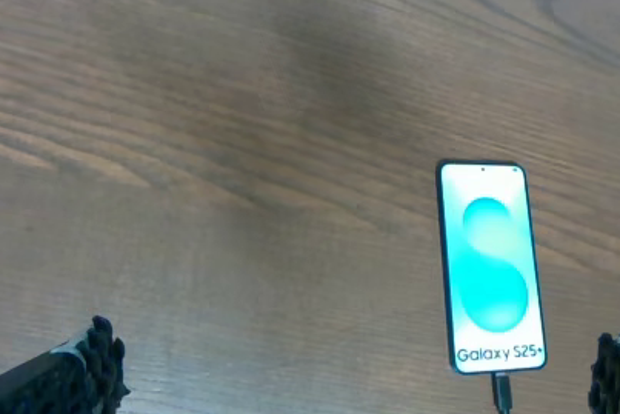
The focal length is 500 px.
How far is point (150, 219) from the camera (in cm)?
33.3
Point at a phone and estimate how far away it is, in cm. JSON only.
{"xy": [496, 323], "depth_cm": 36.8}
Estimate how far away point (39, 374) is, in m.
0.077
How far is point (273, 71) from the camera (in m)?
0.383
